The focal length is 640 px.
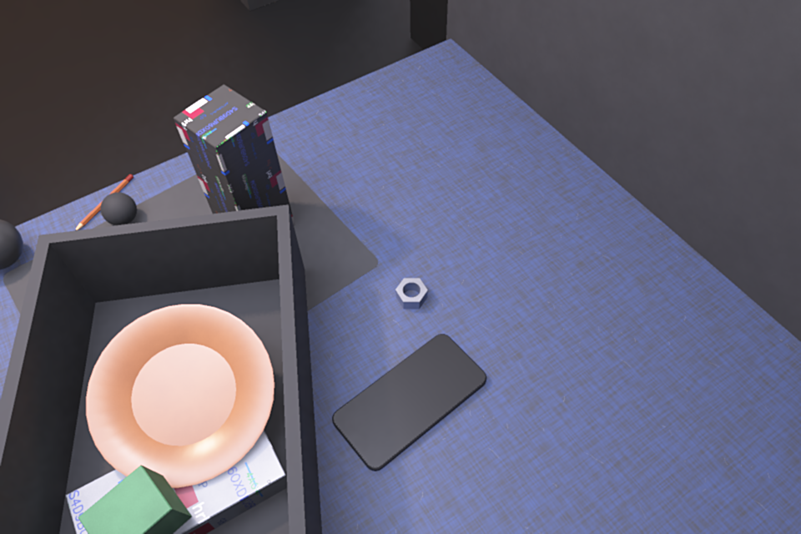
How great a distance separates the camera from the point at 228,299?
75.9cm

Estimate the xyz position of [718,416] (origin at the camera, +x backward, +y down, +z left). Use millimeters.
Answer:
(-666, 155, -329)

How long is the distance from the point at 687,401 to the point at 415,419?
28.6 centimetres

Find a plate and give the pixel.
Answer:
[180, 394]

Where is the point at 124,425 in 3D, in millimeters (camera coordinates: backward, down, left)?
(-617, 151, 264)

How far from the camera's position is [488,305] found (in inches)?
29.53

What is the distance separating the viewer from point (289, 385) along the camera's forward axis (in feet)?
1.861

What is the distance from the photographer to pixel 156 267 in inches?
28.47

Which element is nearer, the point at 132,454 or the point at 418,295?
the point at 132,454

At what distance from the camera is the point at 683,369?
2.290ft

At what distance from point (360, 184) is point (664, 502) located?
0.517 meters

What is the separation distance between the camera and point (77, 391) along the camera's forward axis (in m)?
0.686

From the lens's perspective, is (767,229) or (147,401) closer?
(147,401)

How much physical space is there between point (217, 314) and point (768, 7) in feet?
1.928

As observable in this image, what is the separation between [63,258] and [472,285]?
17.84 inches

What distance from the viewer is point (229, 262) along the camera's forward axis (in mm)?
734

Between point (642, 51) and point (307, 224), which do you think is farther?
point (307, 224)

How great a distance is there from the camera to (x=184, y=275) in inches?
29.25
